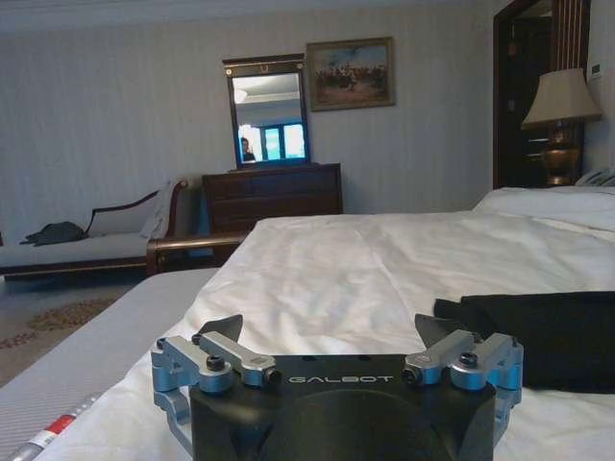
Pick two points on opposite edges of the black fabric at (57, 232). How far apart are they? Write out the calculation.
Real size ≈ 47.4 cm
Edges: (26, 237), (81, 229)
Size in pixels = √((81 − 26)² + (237 − 229)²) = 56 px
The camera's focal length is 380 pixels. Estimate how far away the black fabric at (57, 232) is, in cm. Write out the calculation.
Depth = focal length × real size / size in pixels = 380 × 47.4 / 56 = 321.6 cm
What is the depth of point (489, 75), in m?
3.609
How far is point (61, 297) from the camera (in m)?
3.001
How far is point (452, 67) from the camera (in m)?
3.582
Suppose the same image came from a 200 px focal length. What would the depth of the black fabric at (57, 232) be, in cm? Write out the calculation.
Depth = focal length × real size / size in pixels = 200 × 47.4 / 56 = 169.3 cm
